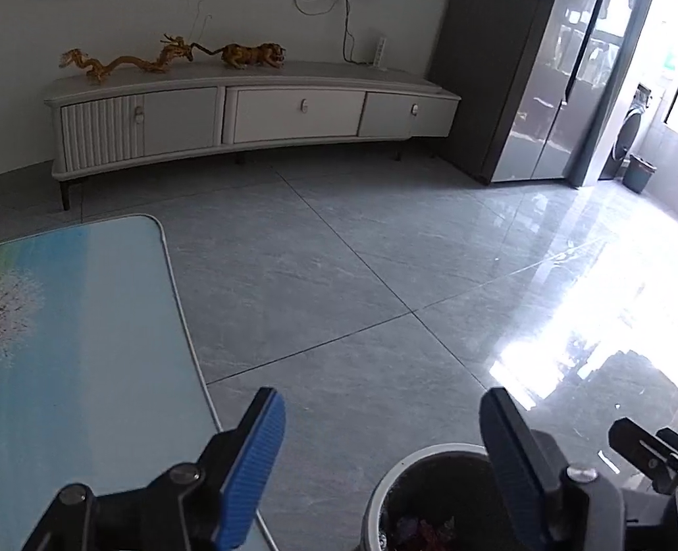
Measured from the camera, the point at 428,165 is 78.8 inches away.
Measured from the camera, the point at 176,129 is 50.5 inches away.
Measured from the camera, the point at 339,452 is 29.1 inches away.
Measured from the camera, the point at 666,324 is 51.4 inches away.
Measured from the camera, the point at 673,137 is 105.0 inches away.
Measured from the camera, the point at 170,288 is 13.9 inches away.
